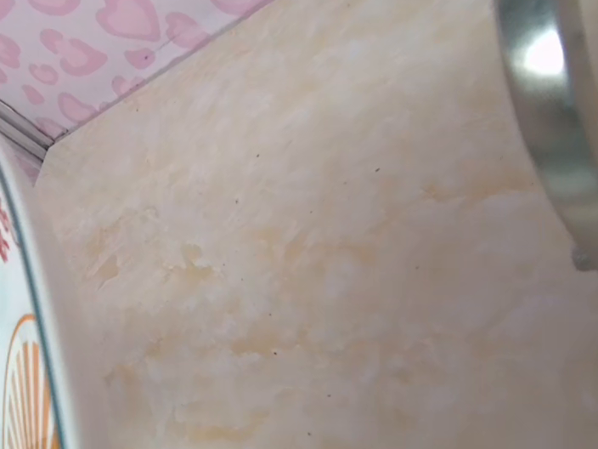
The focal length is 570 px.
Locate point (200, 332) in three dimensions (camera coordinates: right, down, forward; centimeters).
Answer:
(-6.5, 6.8, 37.6)

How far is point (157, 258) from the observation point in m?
0.45

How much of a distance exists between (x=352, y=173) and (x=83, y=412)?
30.6cm

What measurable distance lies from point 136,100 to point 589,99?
0.54 meters

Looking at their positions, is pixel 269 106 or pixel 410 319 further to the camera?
pixel 269 106

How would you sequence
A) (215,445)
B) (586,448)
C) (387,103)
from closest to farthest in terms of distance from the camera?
(586,448) < (215,445) < (387,103)

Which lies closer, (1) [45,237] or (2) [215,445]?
(1) [45,237]

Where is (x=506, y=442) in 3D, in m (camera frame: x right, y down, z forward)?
(0.075, 0.079, 0.243)

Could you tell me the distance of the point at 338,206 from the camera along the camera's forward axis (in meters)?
0.36

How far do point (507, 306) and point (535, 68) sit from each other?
149 mm

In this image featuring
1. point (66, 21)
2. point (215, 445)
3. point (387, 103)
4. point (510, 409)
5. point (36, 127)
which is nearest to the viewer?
point (510, 409)

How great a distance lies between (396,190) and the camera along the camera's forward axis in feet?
1.11

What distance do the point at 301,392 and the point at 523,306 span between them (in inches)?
4.20

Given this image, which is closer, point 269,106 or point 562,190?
point 562,190

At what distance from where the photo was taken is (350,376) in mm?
295

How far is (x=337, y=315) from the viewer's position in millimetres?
318

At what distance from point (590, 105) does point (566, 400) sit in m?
0.13

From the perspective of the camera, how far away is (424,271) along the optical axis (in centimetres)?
30.2

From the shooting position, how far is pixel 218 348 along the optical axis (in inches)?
14.09

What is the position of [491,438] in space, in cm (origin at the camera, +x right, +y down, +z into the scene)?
(7.1, 7.9, 24.6)

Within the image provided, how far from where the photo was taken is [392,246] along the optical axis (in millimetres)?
320

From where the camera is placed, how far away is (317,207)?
1.206 feet

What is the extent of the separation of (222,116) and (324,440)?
283 mm
